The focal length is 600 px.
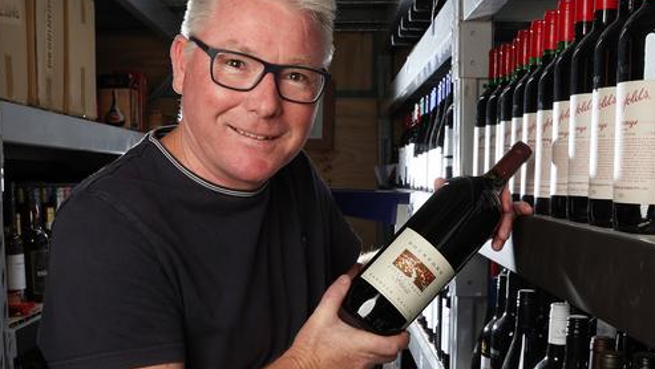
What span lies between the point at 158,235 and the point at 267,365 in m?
0.29

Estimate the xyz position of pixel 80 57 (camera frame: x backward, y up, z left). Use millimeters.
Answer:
(-2223, 471, 917)

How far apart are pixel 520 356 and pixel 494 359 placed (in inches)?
2.3

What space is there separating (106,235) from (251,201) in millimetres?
301

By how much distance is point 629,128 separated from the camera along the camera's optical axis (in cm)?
63

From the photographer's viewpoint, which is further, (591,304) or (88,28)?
(88,28)

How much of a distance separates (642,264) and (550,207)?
0.41 metres

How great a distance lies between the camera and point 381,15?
3291mm

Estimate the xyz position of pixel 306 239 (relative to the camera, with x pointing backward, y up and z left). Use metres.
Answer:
(-1.26, -0.12, 0.04)

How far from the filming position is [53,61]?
1978mm

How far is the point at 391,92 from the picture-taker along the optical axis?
3036 mm

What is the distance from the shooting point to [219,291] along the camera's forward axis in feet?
3.38

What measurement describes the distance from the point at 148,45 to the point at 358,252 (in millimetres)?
2503

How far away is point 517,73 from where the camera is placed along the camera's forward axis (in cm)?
118

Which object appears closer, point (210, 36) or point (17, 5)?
point (210, 36)

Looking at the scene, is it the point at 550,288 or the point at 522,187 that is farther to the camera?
the point at 522,187

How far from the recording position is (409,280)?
86cm

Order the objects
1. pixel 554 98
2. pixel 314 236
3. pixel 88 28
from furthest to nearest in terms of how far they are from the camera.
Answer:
pixel 88 28 > pixel 314 236 > pixel 554 98

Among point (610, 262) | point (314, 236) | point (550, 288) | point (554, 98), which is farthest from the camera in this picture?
point (314, 236)

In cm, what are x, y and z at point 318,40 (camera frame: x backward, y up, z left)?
(-103, 25, 2)

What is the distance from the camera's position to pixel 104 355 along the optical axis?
2.70 feet

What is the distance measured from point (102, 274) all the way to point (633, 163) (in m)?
0.69

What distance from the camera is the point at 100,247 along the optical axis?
2.84 feet
